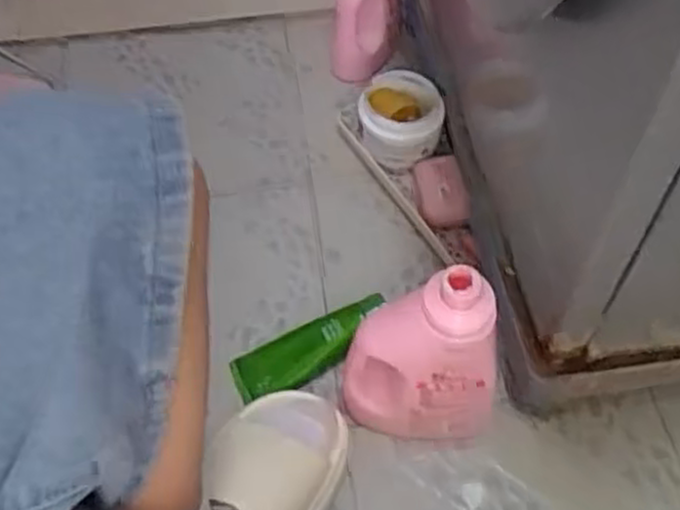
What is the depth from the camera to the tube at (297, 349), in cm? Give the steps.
Edges: (232, 376), (383, 300)
Actual size across the line of sight ~ 16.7 cm
Size in the image = sqrt((383 - 232)**2 + (376 - 300)**2) = 169 px
Focal length ~ 770 px
Depth = focal length * actual size / size in the image = 770 * 16.7 / 169 = 76.1 cm
